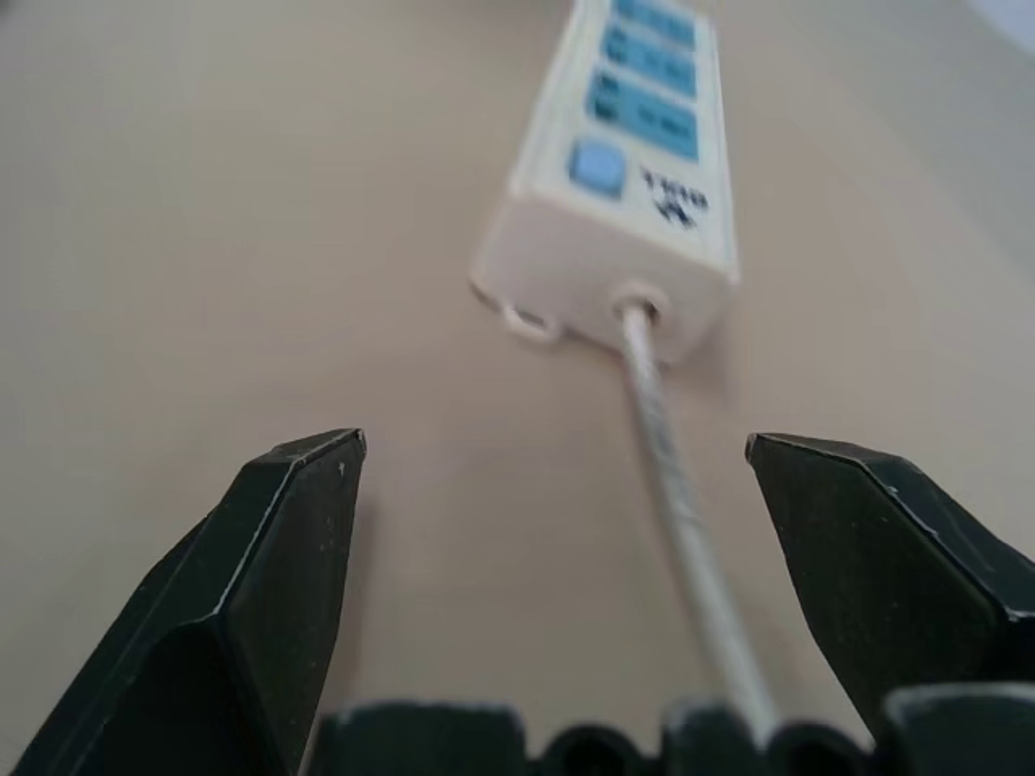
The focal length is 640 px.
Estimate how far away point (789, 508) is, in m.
0.09
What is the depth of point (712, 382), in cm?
17.9
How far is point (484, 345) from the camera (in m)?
0.16
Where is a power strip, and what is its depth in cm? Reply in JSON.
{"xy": [612, 219], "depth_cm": 14.2}
